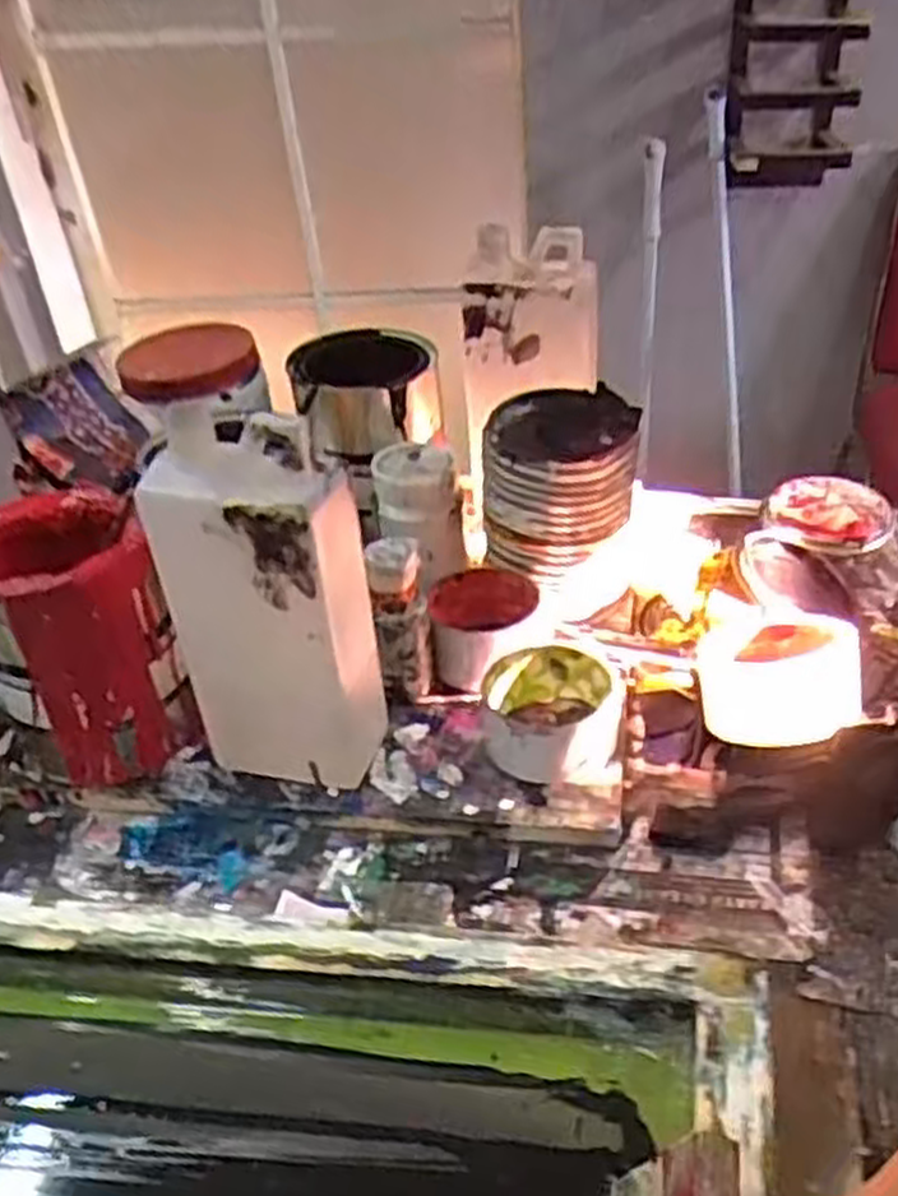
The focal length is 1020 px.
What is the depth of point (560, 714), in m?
0.599
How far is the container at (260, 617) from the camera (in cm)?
56.4
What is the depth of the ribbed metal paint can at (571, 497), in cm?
71.0
